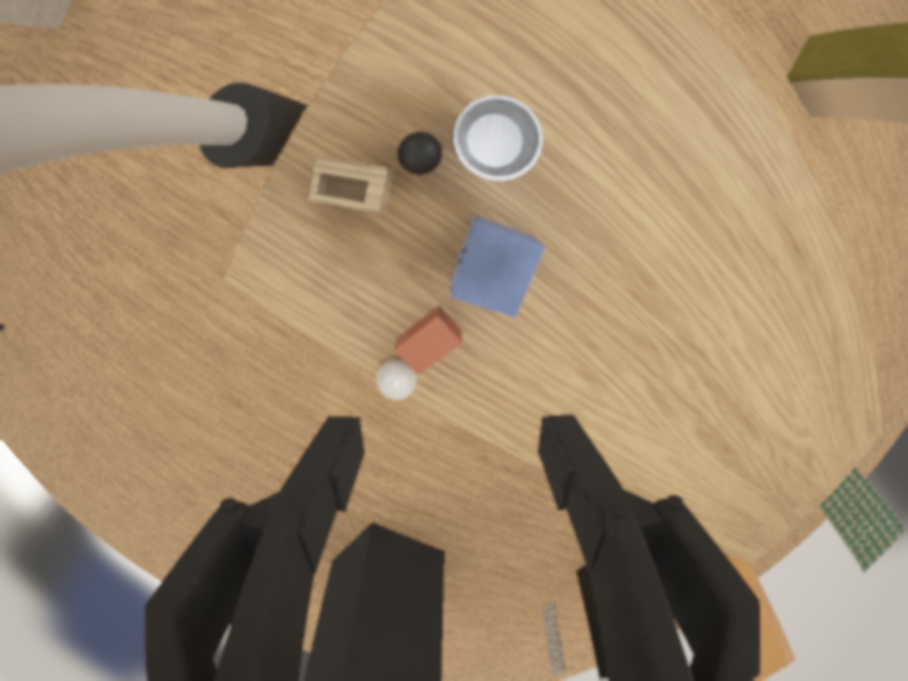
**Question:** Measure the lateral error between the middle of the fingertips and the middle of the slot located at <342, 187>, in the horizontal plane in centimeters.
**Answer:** Roughly 12cm.

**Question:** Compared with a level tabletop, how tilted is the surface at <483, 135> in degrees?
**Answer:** Roughly 0 deg.

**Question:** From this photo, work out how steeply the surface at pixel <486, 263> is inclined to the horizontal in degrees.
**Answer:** Roughly 0 deg.

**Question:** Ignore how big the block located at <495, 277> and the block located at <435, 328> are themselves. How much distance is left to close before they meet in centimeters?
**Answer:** Roughly 3cm.

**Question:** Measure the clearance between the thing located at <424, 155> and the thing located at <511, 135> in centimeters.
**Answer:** Roughly 1cm.

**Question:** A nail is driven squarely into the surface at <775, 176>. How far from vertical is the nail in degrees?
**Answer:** Roughly 0 deg.

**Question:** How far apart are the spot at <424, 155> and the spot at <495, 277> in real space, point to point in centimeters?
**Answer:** Roughly 12cm.

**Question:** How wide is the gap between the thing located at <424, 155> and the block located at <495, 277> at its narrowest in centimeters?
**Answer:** Roughly 6cm.

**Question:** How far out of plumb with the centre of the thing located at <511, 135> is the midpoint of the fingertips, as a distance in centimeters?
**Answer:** Roughly 12cm.

